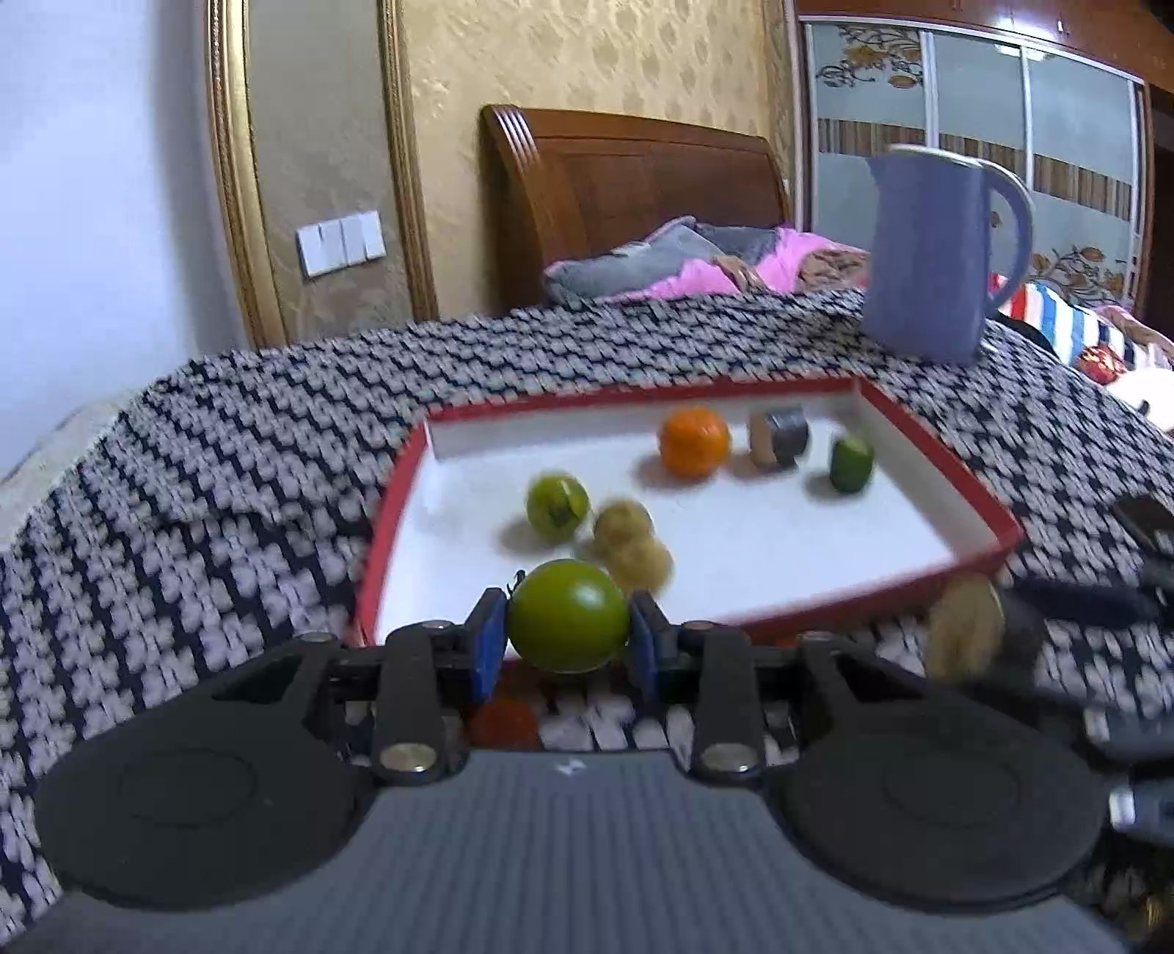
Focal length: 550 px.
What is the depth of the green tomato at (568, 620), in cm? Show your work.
Real size ≈ 2.9 cm
Opposite edges: (568, 558), (568, 674)
Apparent size = 674 - 558 = 116 px
Distance from the camera = focal length * real size / apparent size = 550 * 2.9 / 116 = 13.8 cm
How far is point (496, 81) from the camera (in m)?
1.062
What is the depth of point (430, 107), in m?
0.959
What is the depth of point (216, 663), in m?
0.214
